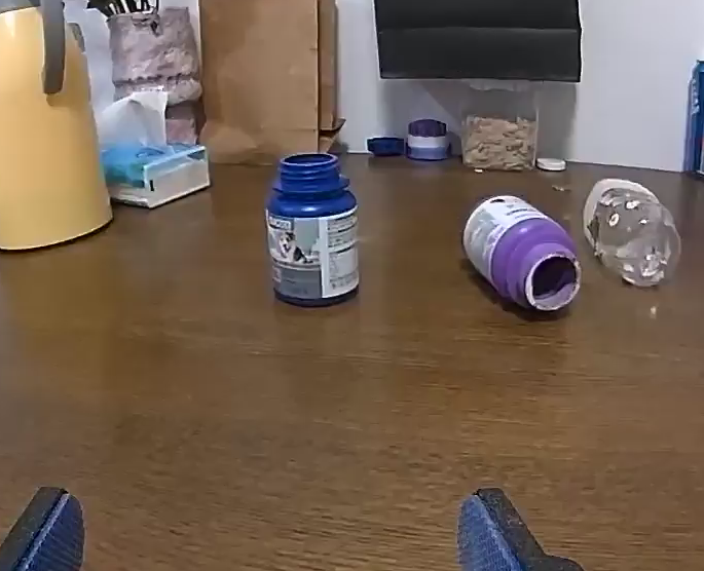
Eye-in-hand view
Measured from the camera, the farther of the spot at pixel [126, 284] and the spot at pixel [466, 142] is the spot at pixel [466, 142].
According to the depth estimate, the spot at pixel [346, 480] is 27.8 cm from the camera.
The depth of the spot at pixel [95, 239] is 60.3 cm.
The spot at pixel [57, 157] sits 56.5 cm from the camera.
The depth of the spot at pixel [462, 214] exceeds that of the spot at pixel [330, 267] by 20.6 cm.
